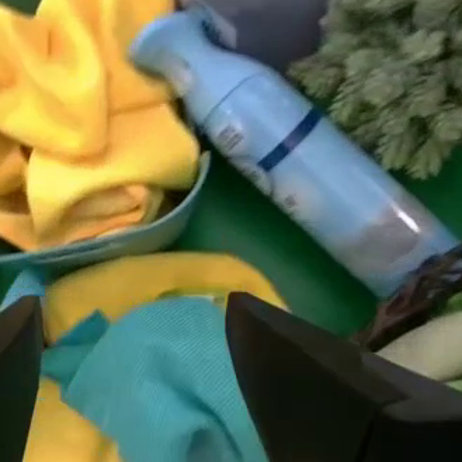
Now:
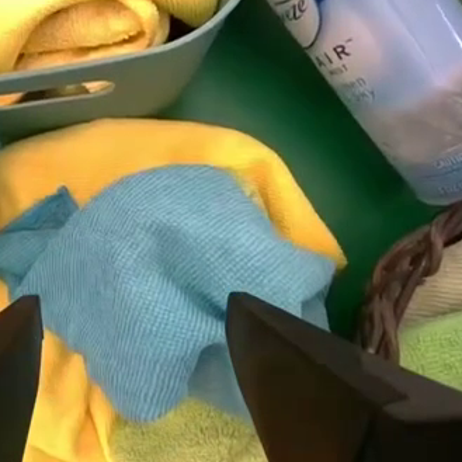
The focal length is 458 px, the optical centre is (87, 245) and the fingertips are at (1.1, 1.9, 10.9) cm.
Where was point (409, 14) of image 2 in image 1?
[334, 175]
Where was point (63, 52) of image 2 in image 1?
[90, 219]
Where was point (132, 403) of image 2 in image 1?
out of view
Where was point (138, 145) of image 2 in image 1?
[151, 274]
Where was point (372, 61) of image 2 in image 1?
[315, 207]
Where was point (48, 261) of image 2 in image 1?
[87, 368]
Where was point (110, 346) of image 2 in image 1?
[132, 431]
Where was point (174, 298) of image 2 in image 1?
[172, 394]
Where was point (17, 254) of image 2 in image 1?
[65, 363]
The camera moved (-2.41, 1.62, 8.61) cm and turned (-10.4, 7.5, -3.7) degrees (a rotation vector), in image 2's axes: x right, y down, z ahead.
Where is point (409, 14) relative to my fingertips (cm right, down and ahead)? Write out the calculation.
Same point in image 1: (334, 175)
Lens distortion: small
With the camera's turn undone = (334, 175) rotated by (10.4, -7.5, 3.7) degrees = (276, 108)
Disparity in x = 276 - 409 = -133 px
Pixels from centre = 276 - 87 = 189 px
Depth = (focal length * move right - pixels from centre * move ahead) / disparity = (458 * (-2.41) - 189 * 8.61) / (-133) = (-1103.78 - 1627.29) / (-133) = -2731.07 / (-133) = 20.5 cm
Right of the camera ≈ 14.6 cm
Down from the camera ≈ -10.5 cm
Offset = (right, down, depth) - fingertips = (14.6, -10.5, 20.5) - (1.1, 1.9, 10.9) = (13.5, -12.4, 9.6) cm
Between the fingers? no
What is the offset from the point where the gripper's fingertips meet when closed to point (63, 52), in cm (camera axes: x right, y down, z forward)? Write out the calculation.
Same point in image 1: (90, 219)
Lens distortion: small
With the camera's turn undone = (90, 219) rotated by (10.4, -7.5, 3.7) degrees = (33, 131)
Disparity in y = 131 - 52 = 79 px
Pixels from centre = 131 - 245 = -114 px
Depth = (focal length * move down - pixels from centre * move ahead) / disparity = (458 * 1.62 - (-114) * 8.61) / 79 = (741.96 - (-981.54)) / 79 = 1723.5 / 79 = 21.8 cm
Right of the camera = (x - centre x) * depth / focal length = (63 - 87) * 21.8 / 458 = -1.1 cm
Down from the camera = (y - centre y) * depth / focal length = (52 - 245) * 21.8 / 458 = -9.2 cm
Offset = (right, down, depth) - fingertips = (-1.1, -9.2, 21.8) - (1.1, 1.9, 10.9) = (-2.2, -11.1, 10.9) cm
Between the fingers? no
